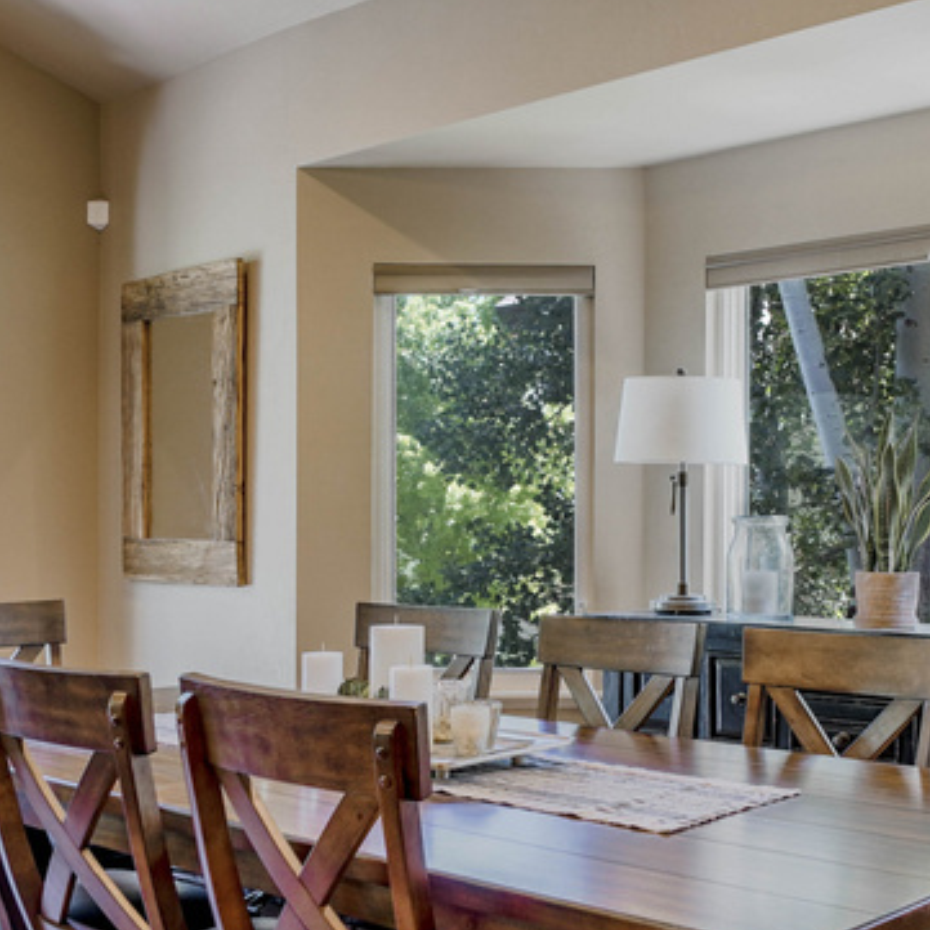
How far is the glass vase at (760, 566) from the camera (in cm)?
396.9
